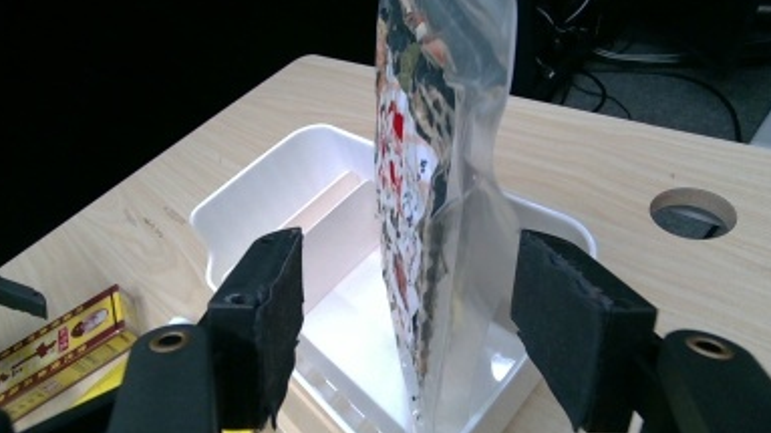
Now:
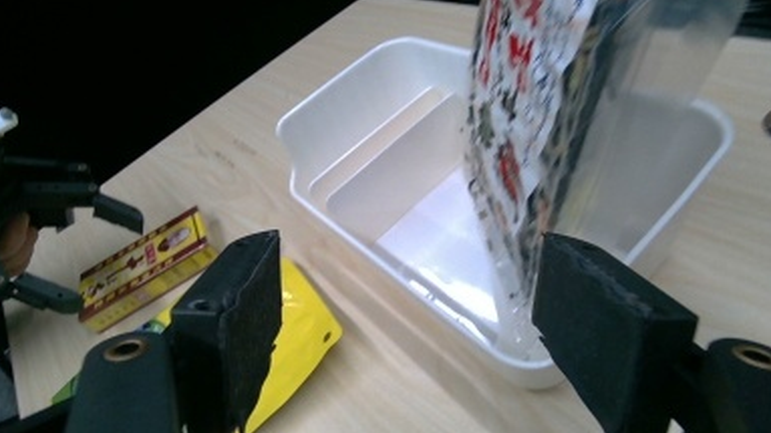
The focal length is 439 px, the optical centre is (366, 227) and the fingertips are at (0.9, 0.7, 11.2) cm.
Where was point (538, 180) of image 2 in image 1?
[417, 305]
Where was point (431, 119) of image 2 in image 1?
[352, 201]
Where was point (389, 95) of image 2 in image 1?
[310, 177]
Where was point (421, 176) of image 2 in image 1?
[340, 259]
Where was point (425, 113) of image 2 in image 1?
[347, 194]
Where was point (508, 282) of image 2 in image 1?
[410, 384]
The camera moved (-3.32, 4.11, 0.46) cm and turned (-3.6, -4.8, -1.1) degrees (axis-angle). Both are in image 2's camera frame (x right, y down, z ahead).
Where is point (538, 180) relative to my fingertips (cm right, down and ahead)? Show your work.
Same point in image 1: (417, 305)
Lens distortion: small
Without the rotation = (417, 305) rotated by (3.6, 4.8, 1.1) degrees = (453, 279)
Parallax in y = 279 - 180 = 99 px
Pixels from centre = 279 - 227 = 52 px
Depth = (focal length * move down - pixels from centre * move ahead) / parallax = (439 * 4.11 - 52 * 0.46) / 99 = (1804.29 - 23.92) / 99 = 1780.37 / 99 = 18.0 cm
Right of the camera = (x - centre x) * depth / focal length = (538 - 366) * 18.0 / 439 = 7.1 cm
Down from the camera = (y - centre y) * depth / focal length = (180 - 227) * 18.0 / 439 = -1.9 cm
Offset = (right, down, depth) - fingertips = (7.1, -1.9, 18.0) - (0.9, 0.7, 11.2) = (6.2, -2.6, 6.8) cm
Between the fingers? no
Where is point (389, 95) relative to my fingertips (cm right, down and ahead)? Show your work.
Same point in image 1: (310, 177)
Lens distortion: small
Without the rotation = (310, 177) rotated by (3.6, 4.8, 1.1) degrees = (348, 149)
Parallax in y = 149 - 95 = 54 px
Pixels from centre = 149 - 227 = -78 px
Depth = (focal length * move down - pixels from centre * move ahead) / parallax = (439 * 4.11 - (-78) * 0.46) / 54 = (1804.29 - (-35.88)) / 54 = 1840.17 / 54 = 34.1 cm
Right of the camera = (x - centre x) * depth / focal length = (389 - 366) * 34.1 / 439 = 1.8 cm
Down from the camera = (y - centre y) * depth / focal length = (95 - 227) * 34.1 / 439 = -10.3 cm
Offset = (right, down, depth) - fingertips = (1.8, -10.3, 34.1) - (0.9, 0.7, 11.2) = (0.9, -11.0, 22.9) cm
Between the fingers? no
